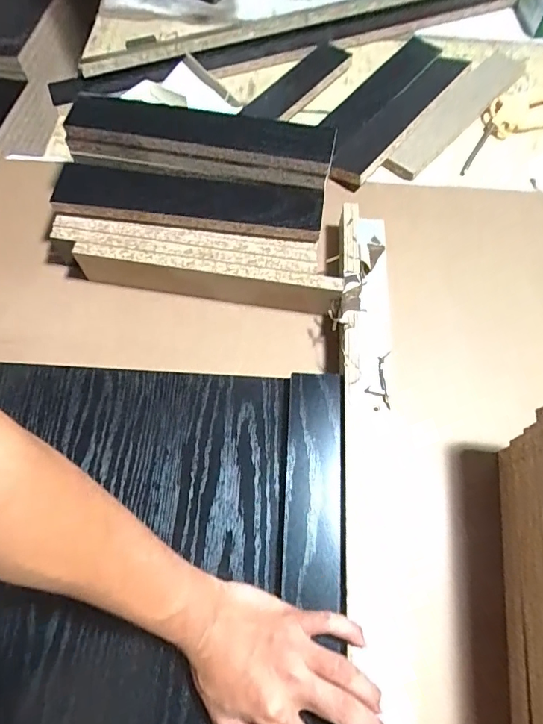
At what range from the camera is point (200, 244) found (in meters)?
0.499

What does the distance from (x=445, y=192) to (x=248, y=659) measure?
0.573 metres

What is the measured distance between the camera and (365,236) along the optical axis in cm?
53.8

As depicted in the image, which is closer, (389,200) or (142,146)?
(142,146)

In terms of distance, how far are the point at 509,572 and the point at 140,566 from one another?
12.91 inches

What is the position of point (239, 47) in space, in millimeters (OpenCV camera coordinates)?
(-48, -465, 674)

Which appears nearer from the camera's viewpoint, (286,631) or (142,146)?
(286,631)

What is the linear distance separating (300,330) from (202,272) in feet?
0.413

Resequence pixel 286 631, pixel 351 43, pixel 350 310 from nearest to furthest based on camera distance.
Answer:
pixel 286 631, pixel 350 310, pixel 351 43

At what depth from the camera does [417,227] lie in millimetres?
590

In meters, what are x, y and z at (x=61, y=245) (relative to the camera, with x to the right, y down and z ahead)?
(-0.254, -0.140, 0.551)

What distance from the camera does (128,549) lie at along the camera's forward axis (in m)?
0.298

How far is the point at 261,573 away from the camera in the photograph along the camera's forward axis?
406 millimetres

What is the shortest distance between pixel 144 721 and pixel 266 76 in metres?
0.772

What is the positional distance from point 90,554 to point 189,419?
20.1 centimetres

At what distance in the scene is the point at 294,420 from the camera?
44.7cm

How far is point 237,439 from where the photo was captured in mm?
454

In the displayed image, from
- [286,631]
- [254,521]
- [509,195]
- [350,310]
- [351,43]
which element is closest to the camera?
[286,631]

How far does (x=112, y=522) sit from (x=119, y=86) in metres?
0.627

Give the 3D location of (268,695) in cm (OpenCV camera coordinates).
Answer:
(-0.2, 23.6, 32.3)

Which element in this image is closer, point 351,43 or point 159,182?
point 159,182

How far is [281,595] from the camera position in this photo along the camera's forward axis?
0.390m

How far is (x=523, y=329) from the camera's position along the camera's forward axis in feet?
1.892
